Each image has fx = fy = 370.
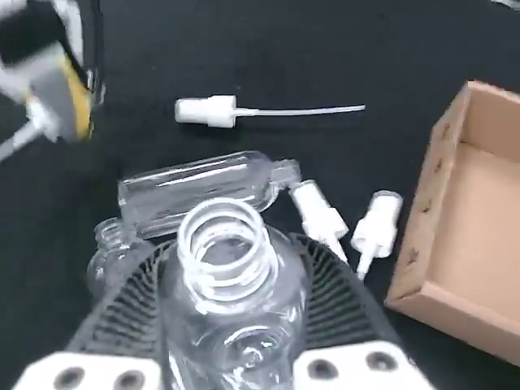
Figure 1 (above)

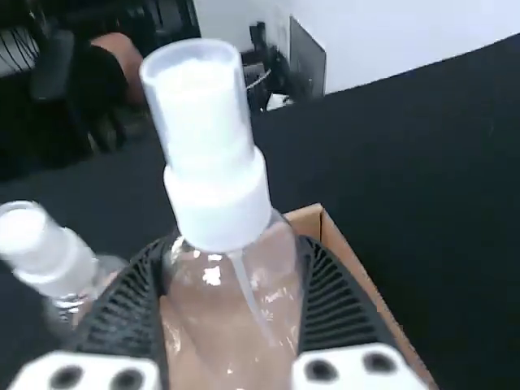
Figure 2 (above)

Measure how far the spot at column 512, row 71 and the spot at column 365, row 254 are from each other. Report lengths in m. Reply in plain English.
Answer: The spot at column 512, row 71 and the spot at column 365, row 254 sit about 0.237 meters from each other.
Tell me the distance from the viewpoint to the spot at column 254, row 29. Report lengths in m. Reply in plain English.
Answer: The spot at column 254, row 29 lies at roughly 1.385 meters from the camera.
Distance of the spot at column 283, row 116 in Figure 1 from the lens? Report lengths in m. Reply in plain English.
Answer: The range from the camera to the spot at column 283, row 116 in Figure 1 is 0.284 meters.
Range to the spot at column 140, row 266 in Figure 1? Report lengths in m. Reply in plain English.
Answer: The camera sees the spot at column 140, row 266 in Figure 1 at a depth of 0.112 meters.
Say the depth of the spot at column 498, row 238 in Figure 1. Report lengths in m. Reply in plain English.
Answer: The spot at column 498, row 238 in Figure 1 sits 0.250 meters from the camera.
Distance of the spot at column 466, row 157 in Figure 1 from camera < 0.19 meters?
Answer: No
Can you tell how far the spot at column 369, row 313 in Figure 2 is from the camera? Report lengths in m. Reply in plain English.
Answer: The camera depth at the spot at column 369, row 313 in Figure 2 is 0.092 meters.
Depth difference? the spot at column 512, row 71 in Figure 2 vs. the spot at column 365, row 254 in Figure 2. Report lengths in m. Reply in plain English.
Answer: Measured from the camera, the spot at column 512, row 71 in Figure 2 sits behind the spot at column 365, row 254 in Figure 2 by 0.086 meters.
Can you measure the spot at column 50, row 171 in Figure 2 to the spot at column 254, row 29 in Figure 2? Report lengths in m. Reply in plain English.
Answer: The spot at column 254, row 29 in Figure 2 lies at a distance from the spot at column 50, row 171 in Figure 2 of about 1.210 meters.
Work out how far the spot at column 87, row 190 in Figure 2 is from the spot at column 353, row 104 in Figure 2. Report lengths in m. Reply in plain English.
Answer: A string stretched from the spot at column 87, row 190 in Figure 2 to the spot at column 353, row 104 in Figure 2 would measure 0.254 meters.
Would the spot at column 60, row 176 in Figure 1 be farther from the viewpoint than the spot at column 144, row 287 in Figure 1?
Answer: Yes
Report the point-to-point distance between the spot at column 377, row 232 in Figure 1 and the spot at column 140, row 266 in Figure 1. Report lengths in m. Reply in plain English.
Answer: From the spot at column 377, row 232 in Figure 1 to the spot at column 140, row 266 in Figure 1 it is 0.169 meters.
